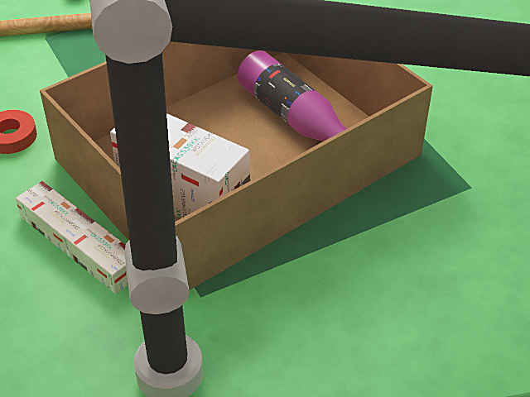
Any idea how far the box located at (75, 235) is from point (40, 265)?

6.0cm

Work out how much farther the bottle located at (288, 97) lies from the camera than point (199, 272) does.

17.2cm

Checking: how far is point (196, 262) from the bottle located at (288, 97)?

30.4cm

What depth would a depth sensor at the camera report for the box located at (75, 235)?

110.1cm

Checking: how far is point (267, 96) from my camera right now?

127.7cm

Estimate the distance between the camera and point (40, 265).

111.6cm

From where this photo was taken, how far away is point (272, 340)?

103.8cm

